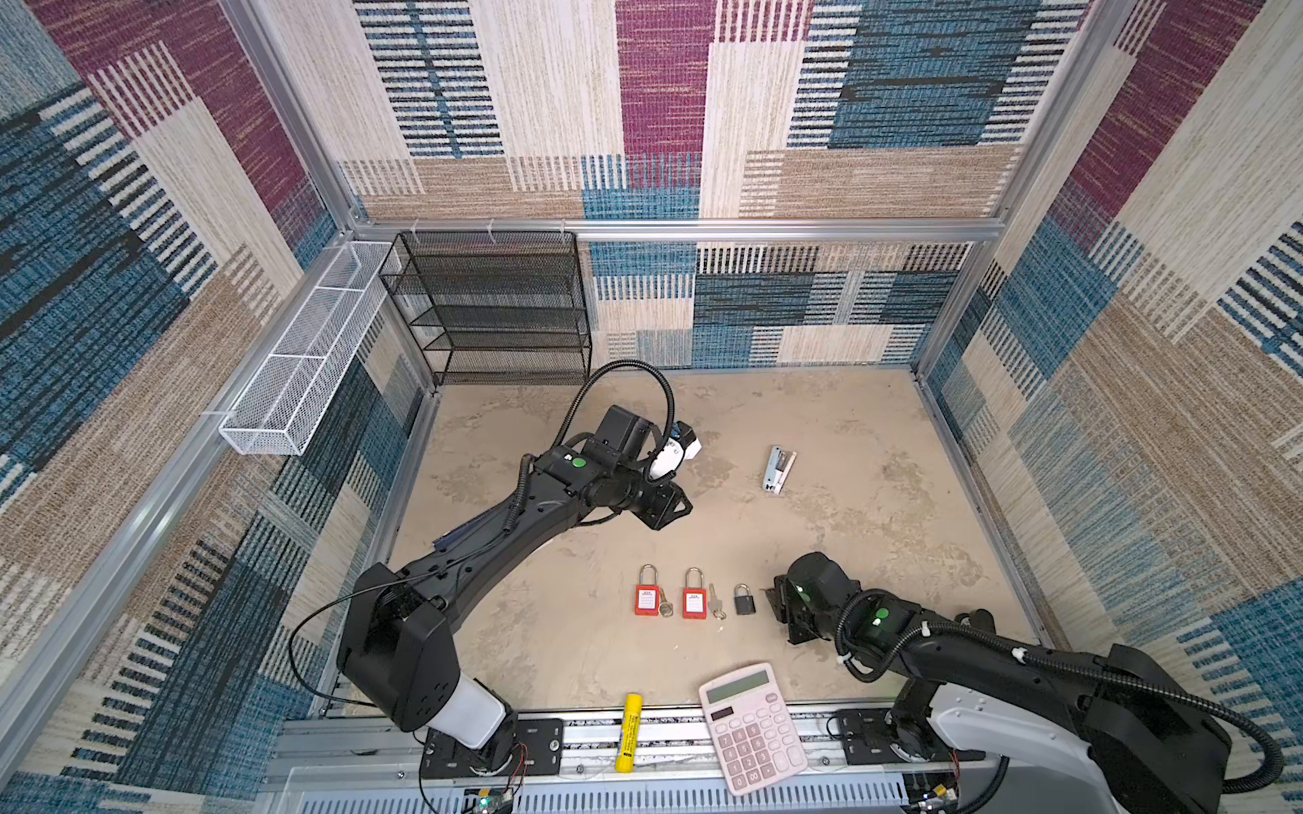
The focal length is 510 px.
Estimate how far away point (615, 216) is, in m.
0.978
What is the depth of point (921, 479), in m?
1.043
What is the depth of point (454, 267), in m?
1.047
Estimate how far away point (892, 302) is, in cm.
115.3
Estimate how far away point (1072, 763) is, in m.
0.494
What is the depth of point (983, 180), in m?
0.939
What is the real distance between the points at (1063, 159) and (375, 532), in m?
1.401
